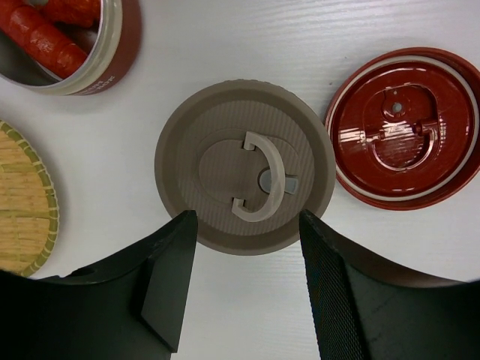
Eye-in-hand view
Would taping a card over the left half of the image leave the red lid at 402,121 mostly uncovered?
yes
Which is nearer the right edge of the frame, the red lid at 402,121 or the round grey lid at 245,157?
the red lid
